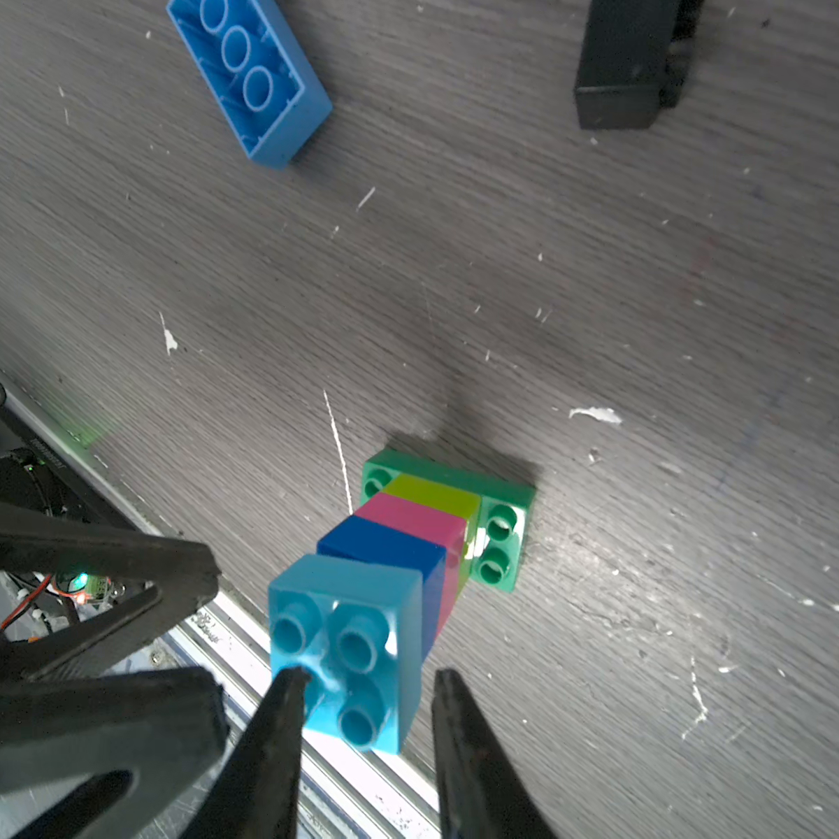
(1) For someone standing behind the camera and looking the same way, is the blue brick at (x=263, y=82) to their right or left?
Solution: left
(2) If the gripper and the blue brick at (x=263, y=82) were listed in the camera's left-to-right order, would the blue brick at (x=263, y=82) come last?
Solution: no
